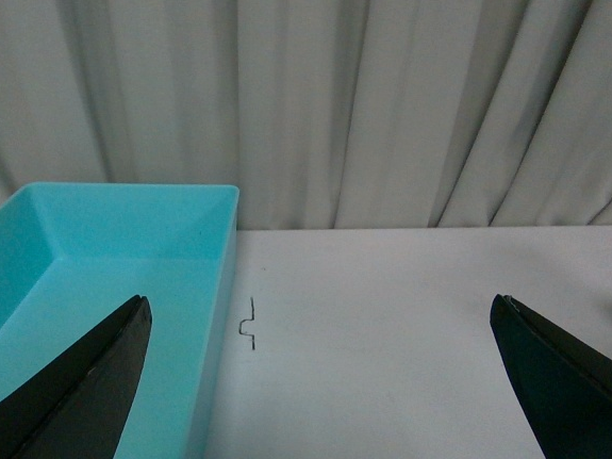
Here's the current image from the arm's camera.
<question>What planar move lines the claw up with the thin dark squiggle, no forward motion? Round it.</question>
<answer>left 3 cm; down 25 cm</answer>
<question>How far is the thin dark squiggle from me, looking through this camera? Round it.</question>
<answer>roughly 44 cm</answer>
